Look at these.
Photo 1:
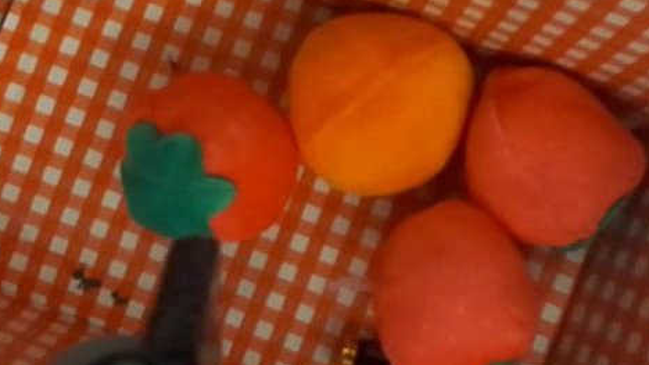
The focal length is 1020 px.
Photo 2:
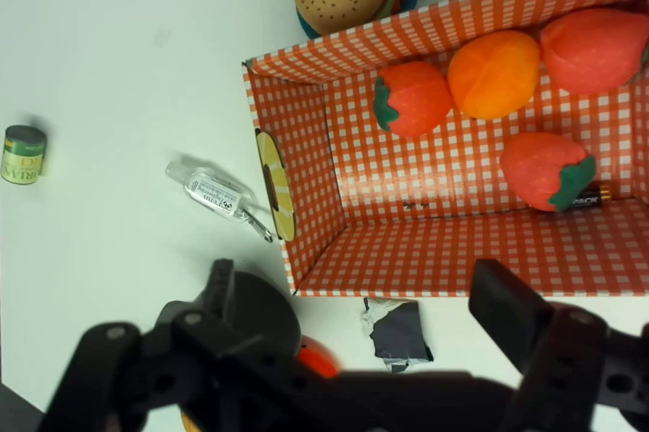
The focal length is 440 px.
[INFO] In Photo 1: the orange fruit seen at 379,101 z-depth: 11.9 inches
